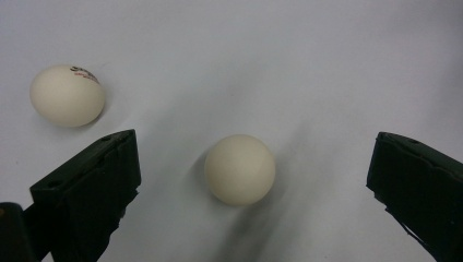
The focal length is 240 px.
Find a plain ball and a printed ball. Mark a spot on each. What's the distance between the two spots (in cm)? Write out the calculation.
Plain ball: pixel (238, 168), depth ≈ 11.8 cm
Printed ball: pixel (67, 95), depth ≈ 13.7 cm
Gap in the image plane ≈ 10.7 cm
Depth gap = 13.7 - 11.8 = 1.9 cm
Distance = √(gap in the image plane² + depth gap²) = √(10.7² + 1.9²) = 10.9 cm
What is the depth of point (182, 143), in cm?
16.1
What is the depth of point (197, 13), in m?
0.205
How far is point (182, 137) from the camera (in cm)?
16.3
